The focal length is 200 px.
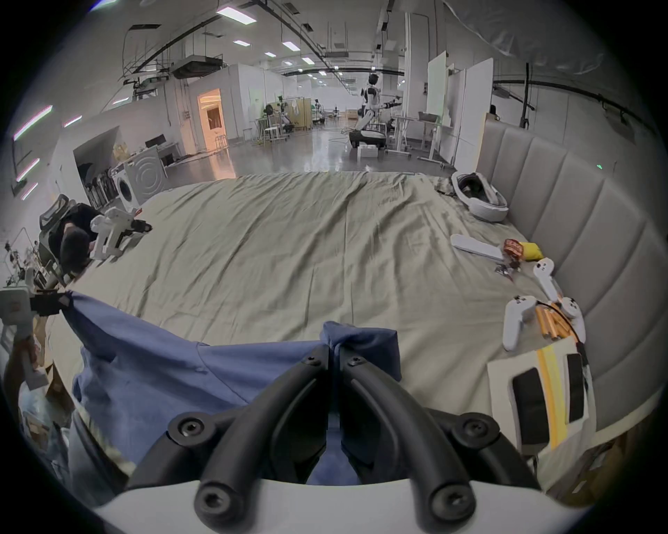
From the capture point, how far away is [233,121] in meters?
4.811

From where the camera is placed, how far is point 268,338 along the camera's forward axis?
0.280 metres

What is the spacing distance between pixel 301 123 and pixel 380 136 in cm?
386.5

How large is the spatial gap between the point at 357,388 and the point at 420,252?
0.400 metres

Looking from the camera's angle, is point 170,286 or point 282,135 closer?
point 170,286

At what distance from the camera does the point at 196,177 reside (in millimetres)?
3138

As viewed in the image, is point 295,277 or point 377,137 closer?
point 295,277

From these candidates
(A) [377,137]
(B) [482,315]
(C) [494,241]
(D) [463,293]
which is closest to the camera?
(B) [482,315]

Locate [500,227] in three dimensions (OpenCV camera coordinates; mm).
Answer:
(544, -131, 492)

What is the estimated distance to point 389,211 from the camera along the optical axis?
542mm

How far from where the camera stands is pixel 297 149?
3704 millimetres

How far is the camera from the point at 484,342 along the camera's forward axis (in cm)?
25.5

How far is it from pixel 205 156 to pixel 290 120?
2.960m

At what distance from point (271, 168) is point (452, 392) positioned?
344.9 centimetres

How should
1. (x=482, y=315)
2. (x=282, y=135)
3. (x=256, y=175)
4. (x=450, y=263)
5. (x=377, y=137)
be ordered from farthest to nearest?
(x=282, y=135)
(x=377, y=137)
(x=256, y=175)
(x=450, y=263)
(x=482, y=315)

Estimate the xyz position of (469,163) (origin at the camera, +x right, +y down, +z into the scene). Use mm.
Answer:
(1813, -1396, 2009)

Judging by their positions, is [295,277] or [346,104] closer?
[295,277]

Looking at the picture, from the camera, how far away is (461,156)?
7.328 feet

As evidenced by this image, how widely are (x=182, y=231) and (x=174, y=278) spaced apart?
0.234 m

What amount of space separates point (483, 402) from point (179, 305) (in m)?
0.556

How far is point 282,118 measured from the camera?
508.1 cm

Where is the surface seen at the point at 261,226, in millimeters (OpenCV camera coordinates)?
(-196, -110, 501)

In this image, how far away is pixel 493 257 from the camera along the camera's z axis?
0.394 meters
